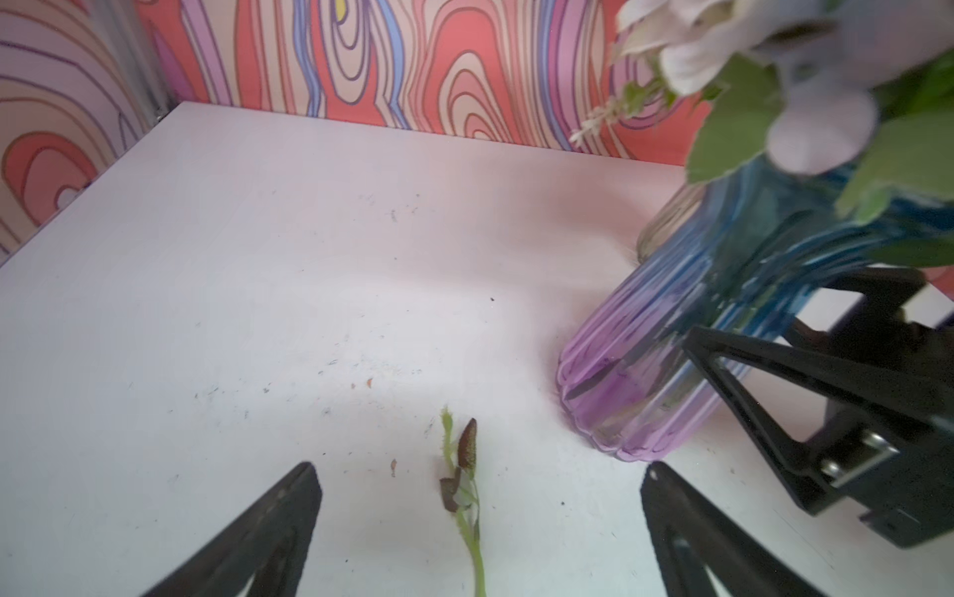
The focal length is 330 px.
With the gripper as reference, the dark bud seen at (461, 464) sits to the left.
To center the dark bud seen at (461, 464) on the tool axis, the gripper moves 1 cm to the left and 12 cm down.
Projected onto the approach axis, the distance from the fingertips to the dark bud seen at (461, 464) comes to 10 cm.
